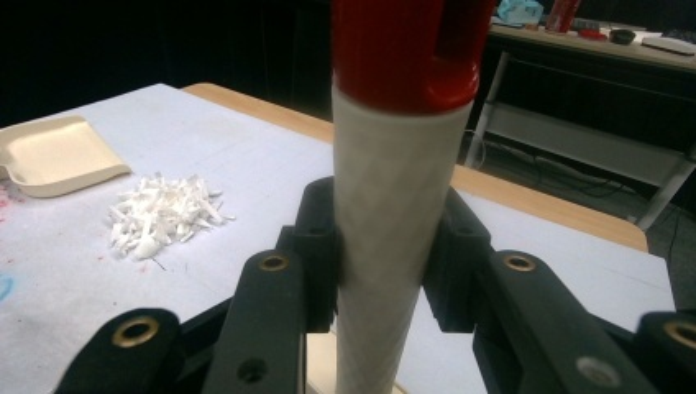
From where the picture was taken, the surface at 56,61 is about 107 cm away.
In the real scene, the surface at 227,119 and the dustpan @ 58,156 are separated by 22 cm, point to point.
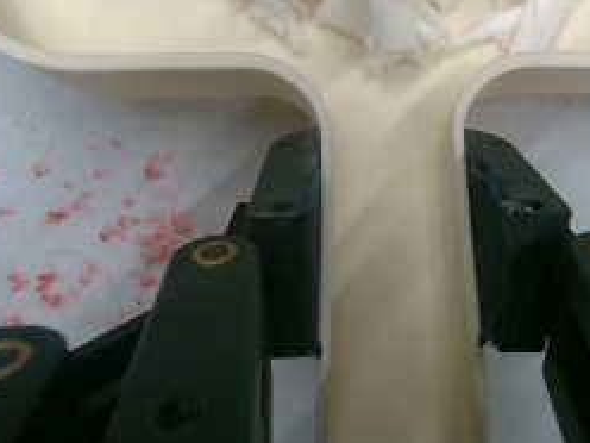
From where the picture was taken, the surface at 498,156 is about 9 cm away.
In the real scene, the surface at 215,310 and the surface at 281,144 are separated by 4 cm, point to point.
